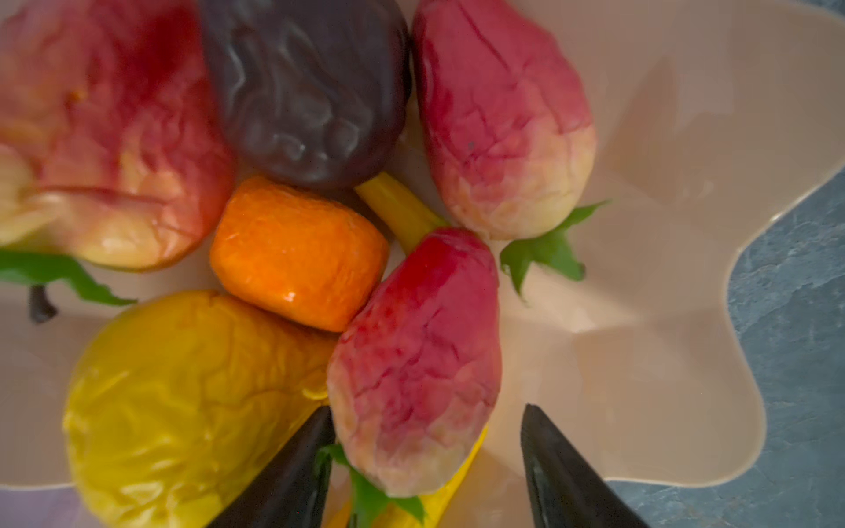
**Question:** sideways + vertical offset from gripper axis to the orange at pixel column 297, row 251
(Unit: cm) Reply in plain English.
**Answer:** To center the orange at pixel column 297, row 251 on the tool axis, the gripper moves 4 centimetres left and 5 centimetres up.

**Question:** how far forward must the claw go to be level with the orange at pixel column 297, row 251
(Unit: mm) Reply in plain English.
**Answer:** For the fingertips to be even with the orange at pixel column 297, row 251, the arm must advance 16 millimetres.

